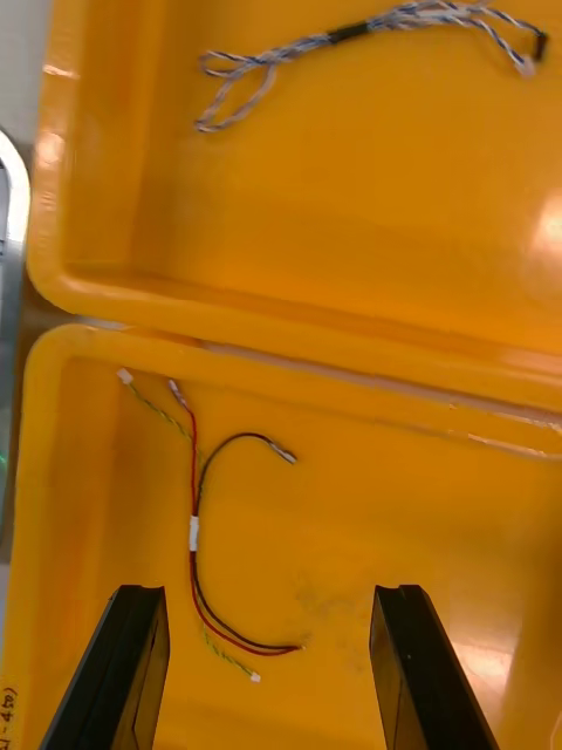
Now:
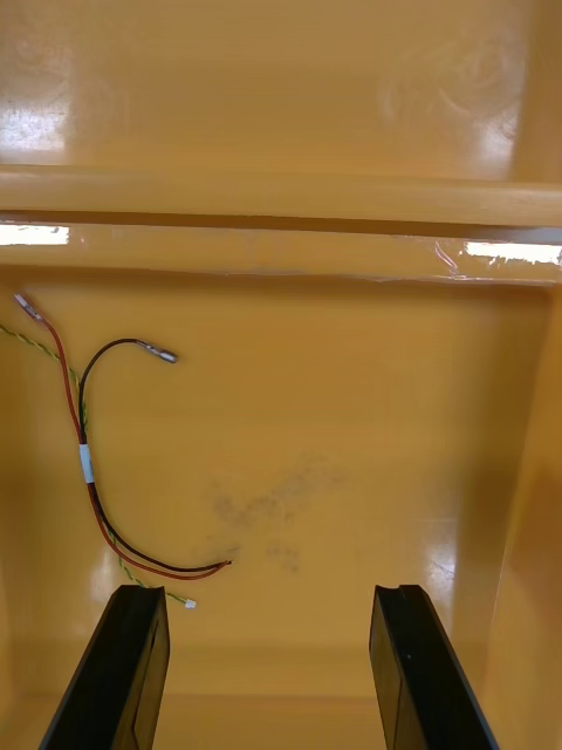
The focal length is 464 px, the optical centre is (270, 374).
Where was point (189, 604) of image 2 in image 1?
[254, 677]
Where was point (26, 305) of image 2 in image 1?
[175, 389]
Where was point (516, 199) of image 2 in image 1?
out of view
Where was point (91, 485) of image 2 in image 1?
[193, 553]
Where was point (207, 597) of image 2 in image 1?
[272, 674]
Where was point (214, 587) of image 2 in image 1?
[280, 667]
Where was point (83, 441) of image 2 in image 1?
[195, 513]
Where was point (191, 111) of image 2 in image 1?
[355, 256]
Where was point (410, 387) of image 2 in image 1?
[502, 525]
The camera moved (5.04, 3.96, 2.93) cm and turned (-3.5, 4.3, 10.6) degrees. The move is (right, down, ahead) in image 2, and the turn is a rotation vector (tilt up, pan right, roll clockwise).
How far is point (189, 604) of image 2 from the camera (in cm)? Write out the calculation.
Match in image 1: (254, 677)
Lens distortion: small
With the camera's turn undone = (254, 677) rotated by (3.5, -4.3, -10.6) degrees = (272, 639)
Shift in x = 272 - 189 = 83 px
Pixels from centre = 272 - 270 = 2 px
Depth = (focal length * move right - pixels from centre * move ahead) / shift = (464 * 5.04 - 2 * 2.93) / 83 = (2338.56 - 5.86) / 83 = 2332.7 / 83 = 28.1 cm
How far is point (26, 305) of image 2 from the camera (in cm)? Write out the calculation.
Match in image 1: (175, 389)
Lens distortion: small
With the camera's turn undone = (175, 389) rotated by (3.5, -4.3, -10.6) degrees = (140, 382)
Shift in x = 140 - 26 = 114 px
Pixels from centre = 140 - 270 = -130 px
Depth = (focal length * move right - pixels from centre * move ahead) / shift = (464 * 5.04 - (-130) * 2.93) / 114 = (2338.56 - (-380.9)) / 114 = 2719.46 / 114 = 23.9 cm
